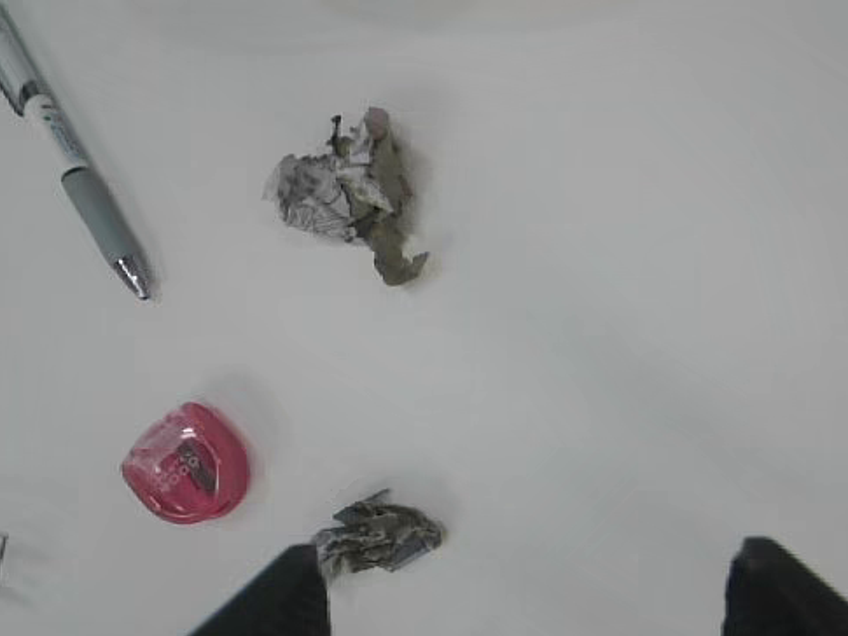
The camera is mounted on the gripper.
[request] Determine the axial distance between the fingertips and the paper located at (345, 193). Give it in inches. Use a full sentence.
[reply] Depth-wise, along the approach, the paper located at (345, 193) lies in front of the fingers by 8.6 inches.
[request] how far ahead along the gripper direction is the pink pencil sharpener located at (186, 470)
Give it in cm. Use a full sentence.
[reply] The approach-axis offset between the TCP and the pink pencil sharpener located at (186, 470) is 17.2 centimetres.
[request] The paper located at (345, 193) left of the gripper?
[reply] Yes.
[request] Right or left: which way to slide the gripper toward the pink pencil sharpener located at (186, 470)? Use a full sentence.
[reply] To center on the pink pencil sharpener located at (186, 470), the arm must translate left.
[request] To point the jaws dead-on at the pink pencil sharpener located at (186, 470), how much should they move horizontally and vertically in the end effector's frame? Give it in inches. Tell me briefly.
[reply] It's 4.6 inches to the left and 3.2 inches down.
